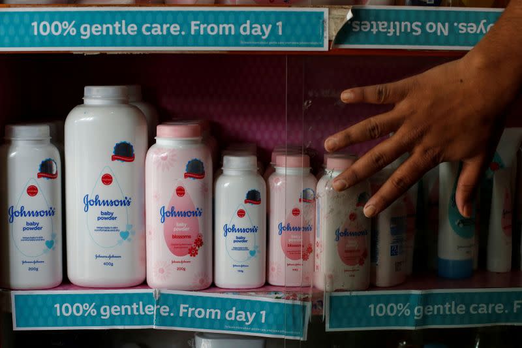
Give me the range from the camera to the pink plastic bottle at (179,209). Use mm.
1010 millimeters

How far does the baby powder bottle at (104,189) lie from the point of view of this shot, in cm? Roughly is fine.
101 centimeters

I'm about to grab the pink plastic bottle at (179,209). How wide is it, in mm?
67 millimeters

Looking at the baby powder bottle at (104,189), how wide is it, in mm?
79 millimeters

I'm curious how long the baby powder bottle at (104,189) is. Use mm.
204 millimeters

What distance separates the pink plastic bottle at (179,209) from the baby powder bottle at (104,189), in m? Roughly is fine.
0.08 meters

